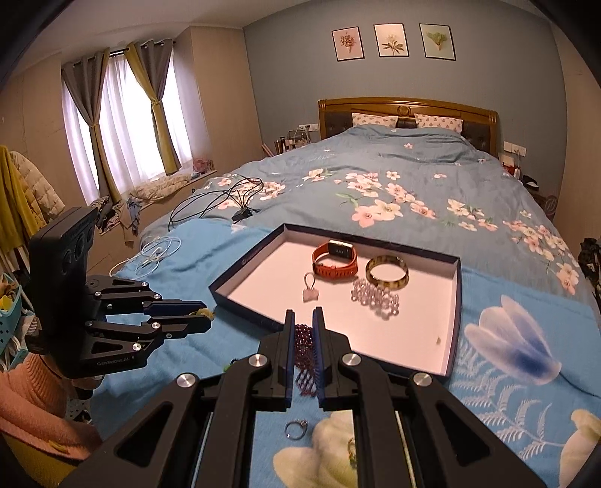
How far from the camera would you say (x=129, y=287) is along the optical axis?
0.596 feet

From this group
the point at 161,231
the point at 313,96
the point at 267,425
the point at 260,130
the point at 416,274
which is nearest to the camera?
the point at 267,425

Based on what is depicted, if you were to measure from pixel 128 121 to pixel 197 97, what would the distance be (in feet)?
2.63

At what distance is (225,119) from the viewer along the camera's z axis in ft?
7.30

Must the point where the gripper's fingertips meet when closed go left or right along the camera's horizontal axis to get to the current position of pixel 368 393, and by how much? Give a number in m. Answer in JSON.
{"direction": "right", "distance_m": 0.020}

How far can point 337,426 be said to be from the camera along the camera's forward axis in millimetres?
161

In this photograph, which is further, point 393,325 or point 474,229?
point 474,229

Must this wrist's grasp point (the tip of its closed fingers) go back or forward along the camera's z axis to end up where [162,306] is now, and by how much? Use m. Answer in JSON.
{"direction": "forward", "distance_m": 0.049}

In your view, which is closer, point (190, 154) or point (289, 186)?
point (289, 186)

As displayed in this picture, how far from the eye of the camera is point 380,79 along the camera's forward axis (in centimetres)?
160.9

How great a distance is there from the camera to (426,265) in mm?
298

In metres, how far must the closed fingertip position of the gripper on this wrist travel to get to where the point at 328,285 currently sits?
0.18

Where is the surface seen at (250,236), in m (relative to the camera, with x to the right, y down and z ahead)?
(-0.100, -0.047, 0.445)

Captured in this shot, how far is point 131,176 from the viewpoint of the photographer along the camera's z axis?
181.1cm

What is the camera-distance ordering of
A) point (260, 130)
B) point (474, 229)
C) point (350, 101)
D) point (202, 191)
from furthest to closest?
point (260, 130), point (350, 101), point (202, 191), point (474, 229)

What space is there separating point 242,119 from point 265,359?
3.02m

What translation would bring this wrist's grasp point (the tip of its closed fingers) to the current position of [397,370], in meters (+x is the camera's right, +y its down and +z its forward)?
(0.083, 0.060, 0.044)

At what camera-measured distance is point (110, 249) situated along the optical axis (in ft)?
4.99

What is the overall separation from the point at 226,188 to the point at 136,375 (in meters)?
0.99

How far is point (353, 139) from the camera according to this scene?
158.9 cm

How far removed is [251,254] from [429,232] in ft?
1.36

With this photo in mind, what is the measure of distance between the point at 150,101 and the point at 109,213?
4.297 feet

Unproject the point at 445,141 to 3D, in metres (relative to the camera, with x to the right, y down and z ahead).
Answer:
(1.086, -0.901, 1.327)

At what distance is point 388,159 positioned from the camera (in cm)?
101.3

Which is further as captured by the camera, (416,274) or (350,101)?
(350,101)

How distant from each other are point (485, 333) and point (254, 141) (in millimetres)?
3083

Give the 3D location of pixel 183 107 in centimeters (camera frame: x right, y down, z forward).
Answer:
(-141.1, -182.2, 202.7)
